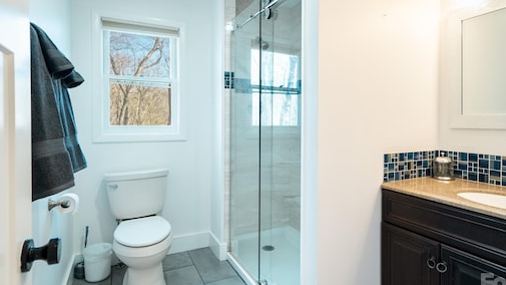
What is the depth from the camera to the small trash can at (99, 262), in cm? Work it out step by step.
Edges: (97, 242), (97, 282)
Real span across the line of sight ~ 29.5 cm
Span in pixels = 282 - 242 = 40 px
Focal length ~ 280 px
Depth = focal length * real span / span in pixels = 280 * 29.5 / 40 = 206.5 cm
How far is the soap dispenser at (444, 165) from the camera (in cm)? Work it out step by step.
Edges: (442, 153), (442, 180)
Real span across the line of sight ~ 15.8 cm
Span in pixels = 180 - 153 = 27 px
Depth = focal length * real span / span in pixels = 280 * 15.8 / 27 = 163.9 cm
